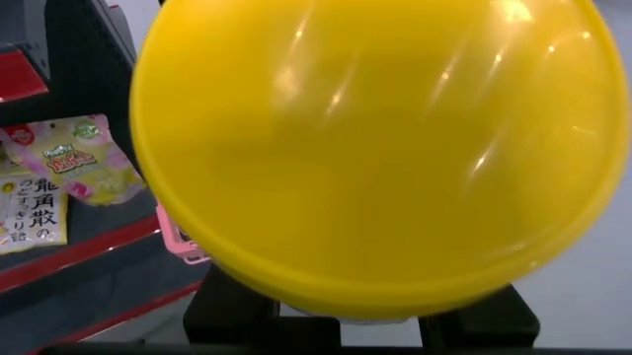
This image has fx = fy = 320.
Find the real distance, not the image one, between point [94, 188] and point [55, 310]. 58.0 cm.
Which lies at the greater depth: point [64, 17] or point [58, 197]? Point [58, 197].
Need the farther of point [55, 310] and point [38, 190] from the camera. Point [55, 310].
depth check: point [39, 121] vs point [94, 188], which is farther Point [94, 188].
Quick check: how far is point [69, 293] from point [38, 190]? 46.8 cm.
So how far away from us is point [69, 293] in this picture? 96.4 cm.
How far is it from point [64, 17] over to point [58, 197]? 37.0 cm.
